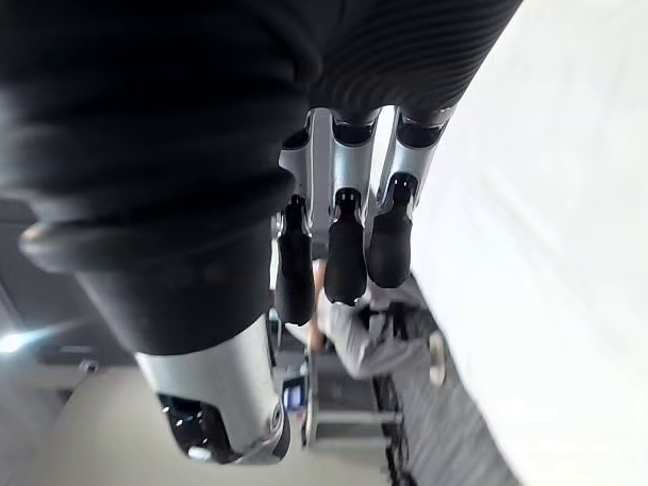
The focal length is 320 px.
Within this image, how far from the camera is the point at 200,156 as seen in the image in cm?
4.9

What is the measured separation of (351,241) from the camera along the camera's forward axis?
0.143m

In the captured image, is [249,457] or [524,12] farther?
[524,12]

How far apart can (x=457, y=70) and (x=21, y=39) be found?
0.085 metres

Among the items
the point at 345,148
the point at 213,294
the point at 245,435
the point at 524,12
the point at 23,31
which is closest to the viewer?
the point at 23,31

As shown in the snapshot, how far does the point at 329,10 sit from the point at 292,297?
0.340ft

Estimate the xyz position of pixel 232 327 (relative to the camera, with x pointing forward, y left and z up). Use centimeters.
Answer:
(6.4, 1.9, -1.7)

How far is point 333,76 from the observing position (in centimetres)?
7.7

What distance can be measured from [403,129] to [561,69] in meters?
0.272

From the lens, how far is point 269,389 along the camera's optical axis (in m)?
0.089

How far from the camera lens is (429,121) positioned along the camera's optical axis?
0.110 m

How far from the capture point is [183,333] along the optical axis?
0.194ft

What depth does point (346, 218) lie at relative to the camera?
0.141 meters

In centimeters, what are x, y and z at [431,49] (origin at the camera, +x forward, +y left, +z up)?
(7.5, -2.4, 4.3)

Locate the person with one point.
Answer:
[375, 327]

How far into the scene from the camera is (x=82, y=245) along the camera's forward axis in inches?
1.87

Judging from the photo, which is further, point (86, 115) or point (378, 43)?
point (378, 43)
